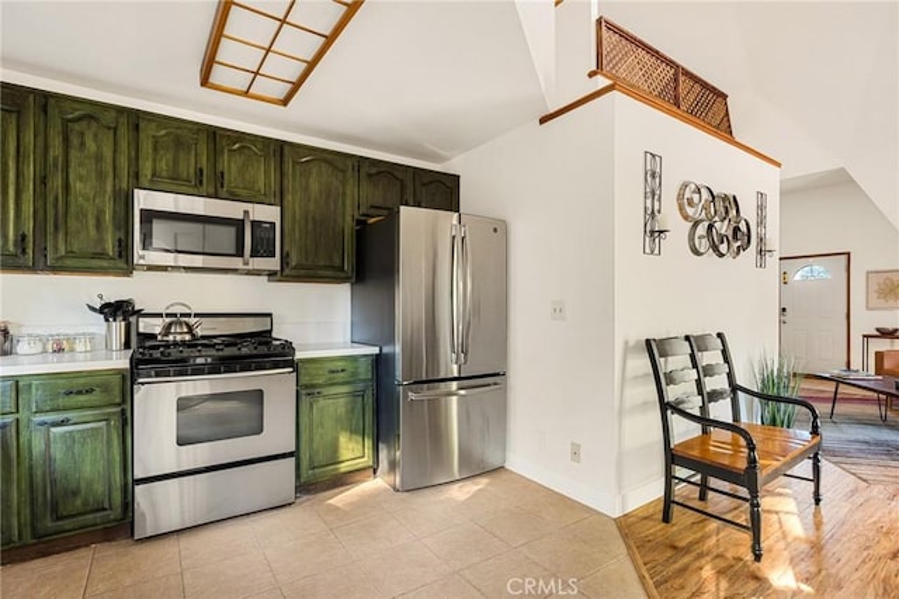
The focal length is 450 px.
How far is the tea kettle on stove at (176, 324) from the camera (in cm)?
277.5
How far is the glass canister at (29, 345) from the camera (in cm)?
249.6
